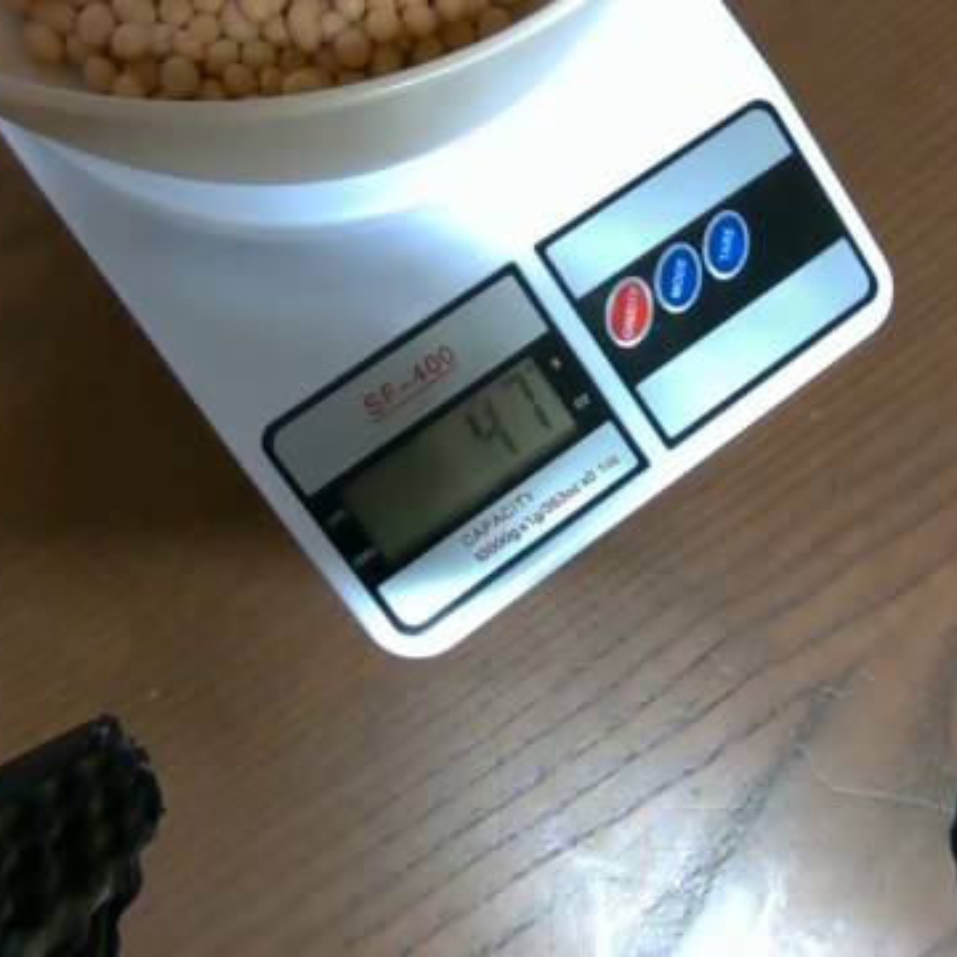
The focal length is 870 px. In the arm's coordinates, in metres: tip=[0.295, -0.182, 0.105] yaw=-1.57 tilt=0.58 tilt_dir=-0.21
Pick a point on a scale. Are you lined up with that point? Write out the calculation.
Scale: pixel (501, 455)
Where the gripper would land: (491, 673)
Gap right in the picture ≈ 0.000 m
Gap up in the picture ≈ 0.050 m
Picture right, in the arm's axes = (cos(yaw), sin(yaw)) = (cos(-1.57), sin(-1.57)) = (0.001, -1.000)
Picture up, in the arm's axes = (-sin(yaw), cos(yaw)) = (1.000, 0.001)
Move = gap right · picture right + gap up · picture up = 0.000 · (0.001, -1.000) + 0.050 · (1.000, 0.001) = (0.050, 0.000) m
New position = tip + move = (0.295, -0.182) + (0.050, 0.000) = (0.345, -0.182) m
Length of the move = √(0.050² + 0.000²) = 0.050 m
Lined up (within 0.02 m)? 0.050 ≥ 0.02, so no
